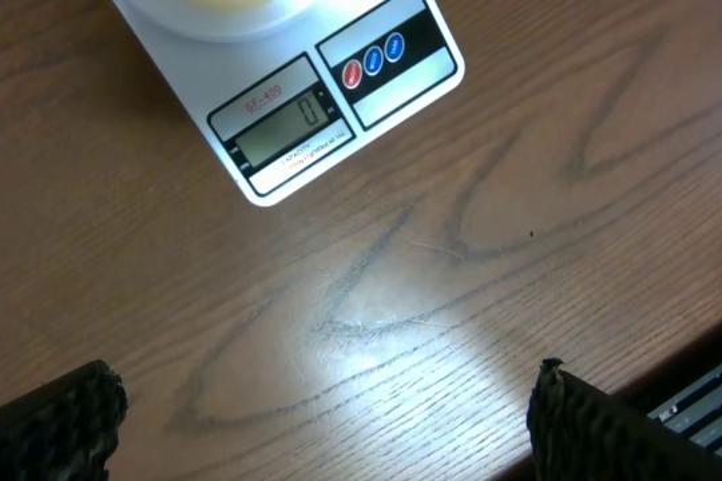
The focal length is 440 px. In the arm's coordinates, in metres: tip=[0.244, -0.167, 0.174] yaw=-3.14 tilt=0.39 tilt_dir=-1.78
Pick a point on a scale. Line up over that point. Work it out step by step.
Scale: pixel (298, 75)
Spot straight below the gripper: (304, 272)
Offset right in the image ≈ -0.005 m
Offset up in the image ≈ 0.115 m
Image right, in the arm's axes = (cos(yaw), sin(yaw)) = (cos(-3.14), sin(-3.14)) = (-1.000, -0.002)
Image up, in the arm's axes = (-sin(yaw), cos(yaw)) = (0.002, -1.000)
Move = offset right · image right + offset up · image up = -0.005 · (-1.000, -0.002) + 0.115 · (0.002, -1.000) = (0.005, -0.115) m
Goal = tip + move = (0.244, -0.167) + (0.005, -0.115) = (0.249, -0.282) m
Length of the move = √(0.005² + (-0.115)²) = 0.115 m
Lined up to begin with (within 0.02 m)? 0.115 ≥ 0.02, so no
